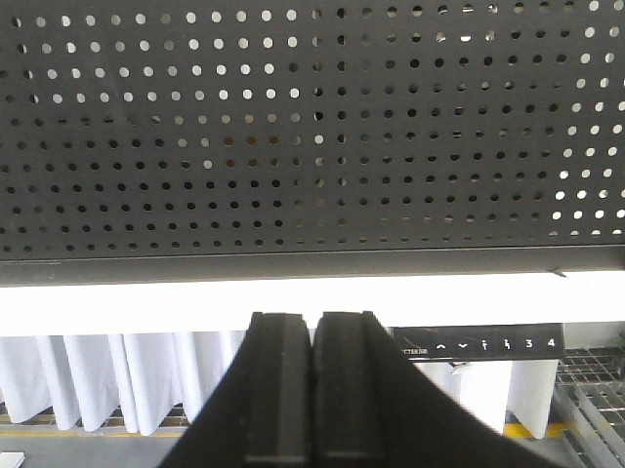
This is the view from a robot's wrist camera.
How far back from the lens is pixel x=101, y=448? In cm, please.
126.5 cm

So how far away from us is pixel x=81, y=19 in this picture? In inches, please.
12.0 in

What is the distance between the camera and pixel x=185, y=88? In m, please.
0.321 m

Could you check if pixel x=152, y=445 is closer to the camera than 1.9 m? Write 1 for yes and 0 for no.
1

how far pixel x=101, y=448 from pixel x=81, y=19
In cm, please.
126.2 cm

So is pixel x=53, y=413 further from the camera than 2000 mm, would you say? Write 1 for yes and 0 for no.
0

